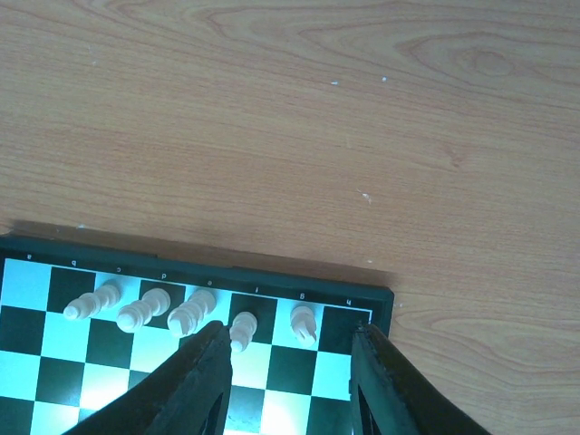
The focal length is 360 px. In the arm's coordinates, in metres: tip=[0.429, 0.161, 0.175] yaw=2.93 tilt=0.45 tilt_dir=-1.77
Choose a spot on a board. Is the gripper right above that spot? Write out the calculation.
Board: at (65, 367)
Spot straight below the gripper: (297, 265)
Gap right in the image ≈ -0.160 m
Gap up in the image ≈ -0.070 m
Image right, in the arm's axes = (cos(yaw), sin(yaw)) = (cos(2.93), sin(2.93)) = (-0.978, 0.210)
Image up, in the arm's axes = (-sin(yaw), cos(yaw)) = (-0.210, -0.978)
Move = gap right × image right + gap up × image up = -0.160 × (-0.978, 0.210) + (-0.070) × (-0.210, -0.978) = (0.171, 0.035) m
New position = tip + move = (0.429, 0.161) + (0.171, 0.035) = (0.600, 0.196) m
Distance to move = √(0.171² + 0.035²) = 0.175 m
Lined up (within 0.02 m)? 0.175 ≥ 0.02, so no
